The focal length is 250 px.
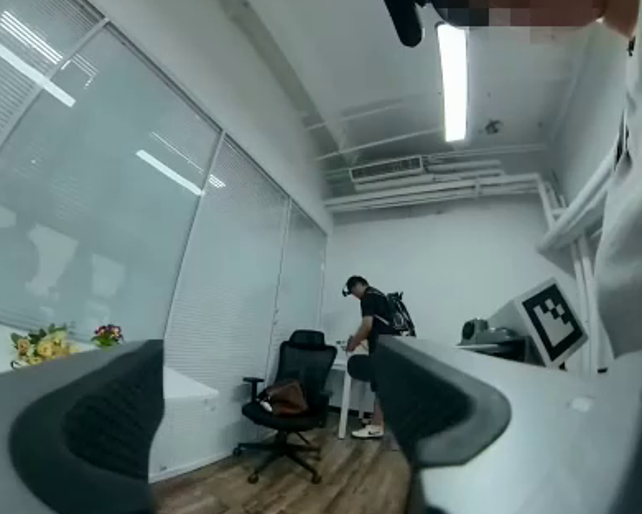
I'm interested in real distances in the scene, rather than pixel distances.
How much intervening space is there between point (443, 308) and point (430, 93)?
242.7 cm

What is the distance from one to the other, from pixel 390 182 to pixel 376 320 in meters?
1.637

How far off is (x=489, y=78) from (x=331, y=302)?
3125mm

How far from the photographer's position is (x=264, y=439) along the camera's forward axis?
199.7 cm

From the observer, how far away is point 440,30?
3.823ft

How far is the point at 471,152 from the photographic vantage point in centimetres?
276.1

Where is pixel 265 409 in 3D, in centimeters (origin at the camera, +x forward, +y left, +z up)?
(156.3, 33.9, -104.3)

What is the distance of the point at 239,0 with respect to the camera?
1.408 m

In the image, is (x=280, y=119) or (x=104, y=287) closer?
(x=104, y=287)

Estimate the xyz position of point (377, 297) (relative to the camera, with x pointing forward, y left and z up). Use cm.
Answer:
(239.8, -53.9, -38.6)

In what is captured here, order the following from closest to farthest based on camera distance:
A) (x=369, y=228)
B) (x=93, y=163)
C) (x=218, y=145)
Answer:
(x=93, y=163)
(x=218, y=145)
(x=369, y=228)

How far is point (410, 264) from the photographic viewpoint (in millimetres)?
3203

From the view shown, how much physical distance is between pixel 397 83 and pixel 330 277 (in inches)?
97.54

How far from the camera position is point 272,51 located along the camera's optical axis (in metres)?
1.943

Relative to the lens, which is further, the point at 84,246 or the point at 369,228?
the point at 369,228

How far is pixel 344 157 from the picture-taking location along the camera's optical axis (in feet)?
10.576

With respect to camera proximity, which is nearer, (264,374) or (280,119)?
(264,374)

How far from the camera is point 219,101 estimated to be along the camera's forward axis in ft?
5.005

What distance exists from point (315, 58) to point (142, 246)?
2214 millimetres

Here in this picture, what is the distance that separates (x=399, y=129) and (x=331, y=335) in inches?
105.62

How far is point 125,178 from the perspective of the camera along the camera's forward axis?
956 millimetres

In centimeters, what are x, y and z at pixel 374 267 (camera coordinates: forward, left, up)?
(331.5, -70.2, -14.6)

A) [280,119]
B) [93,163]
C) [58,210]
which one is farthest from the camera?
[280,119]
